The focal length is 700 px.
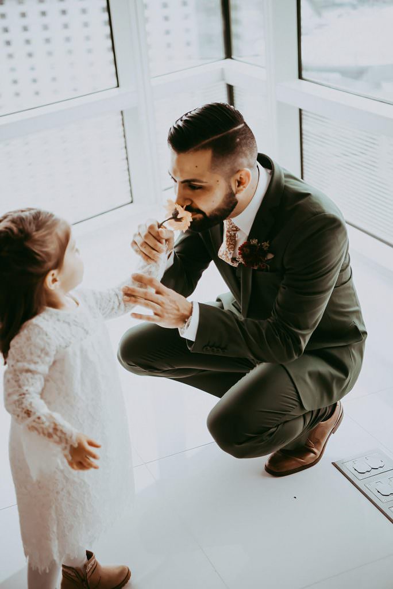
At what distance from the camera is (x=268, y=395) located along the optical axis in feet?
6.70

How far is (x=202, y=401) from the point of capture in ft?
8.57

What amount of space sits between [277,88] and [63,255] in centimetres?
246

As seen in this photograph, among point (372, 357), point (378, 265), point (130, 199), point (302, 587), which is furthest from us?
point (130, 199)

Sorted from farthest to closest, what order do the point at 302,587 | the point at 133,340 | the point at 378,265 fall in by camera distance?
the point at 378,265
the point at 133,340
the point at 302,587

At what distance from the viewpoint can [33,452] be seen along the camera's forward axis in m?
1.59

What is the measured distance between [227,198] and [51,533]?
0.99 meters

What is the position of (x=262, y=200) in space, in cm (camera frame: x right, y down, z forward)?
(19, -27, 200)

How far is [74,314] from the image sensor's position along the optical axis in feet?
5.34

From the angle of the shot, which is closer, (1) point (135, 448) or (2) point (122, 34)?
(1) point (135, 448)

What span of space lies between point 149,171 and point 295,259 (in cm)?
234

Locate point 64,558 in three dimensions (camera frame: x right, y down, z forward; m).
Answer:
(-0.33, 0.66, 1.74)

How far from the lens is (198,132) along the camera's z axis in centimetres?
188

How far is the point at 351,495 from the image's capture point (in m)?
2.10

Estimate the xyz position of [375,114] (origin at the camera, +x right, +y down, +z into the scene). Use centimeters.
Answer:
(80, -80, 311)

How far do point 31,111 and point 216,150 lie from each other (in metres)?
2.04

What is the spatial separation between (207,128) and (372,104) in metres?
1.61

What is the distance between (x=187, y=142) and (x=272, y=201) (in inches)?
11.5

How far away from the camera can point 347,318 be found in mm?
2107

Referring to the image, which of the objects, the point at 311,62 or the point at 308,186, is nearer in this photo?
the point at 308,186

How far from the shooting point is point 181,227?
1999 millimetres

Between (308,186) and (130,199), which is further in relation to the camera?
(130,199)

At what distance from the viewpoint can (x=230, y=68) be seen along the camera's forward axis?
4.22 m
